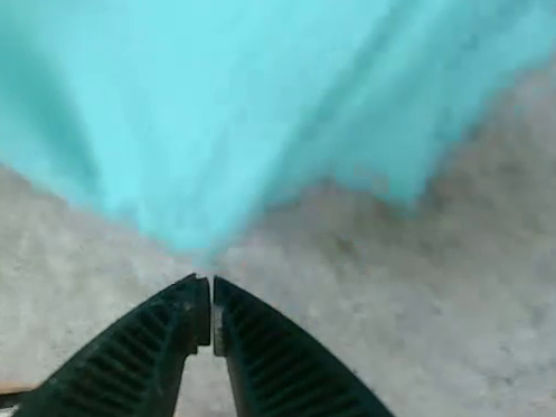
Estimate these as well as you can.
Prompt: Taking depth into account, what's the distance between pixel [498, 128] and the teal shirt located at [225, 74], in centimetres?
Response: 5.9 centimeters

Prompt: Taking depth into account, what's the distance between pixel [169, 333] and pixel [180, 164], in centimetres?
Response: 4.2 centimeters

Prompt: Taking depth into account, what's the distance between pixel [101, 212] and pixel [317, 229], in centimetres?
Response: 5.9 centimeters

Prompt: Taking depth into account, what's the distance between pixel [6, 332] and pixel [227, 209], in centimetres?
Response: 10.5 centimeters

